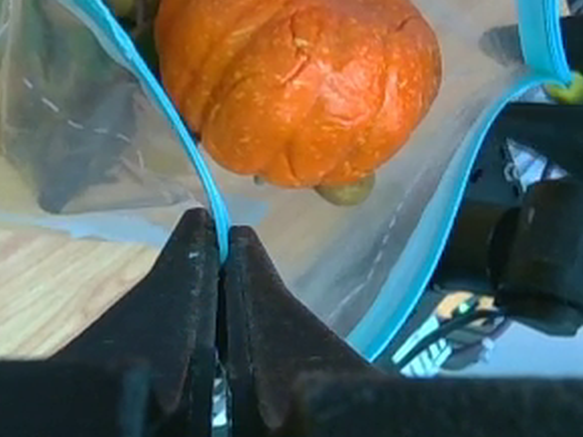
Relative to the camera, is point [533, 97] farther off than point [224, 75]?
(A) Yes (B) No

A

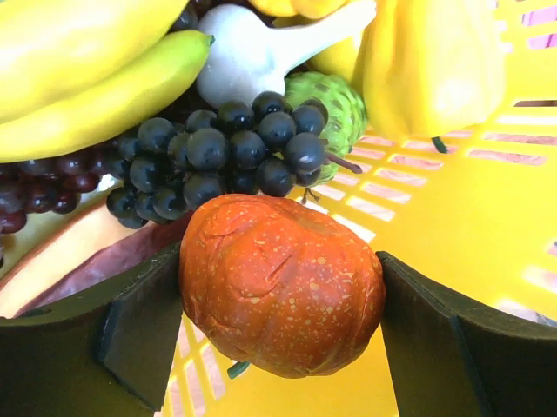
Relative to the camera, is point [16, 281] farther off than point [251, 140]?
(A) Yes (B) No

A

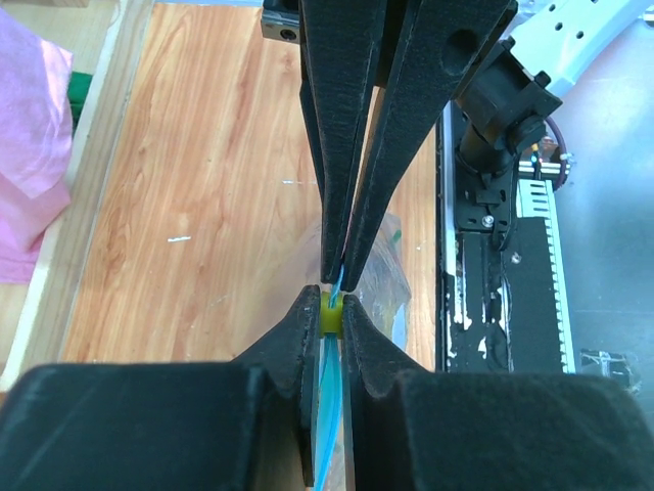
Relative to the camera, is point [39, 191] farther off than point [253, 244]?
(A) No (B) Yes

A

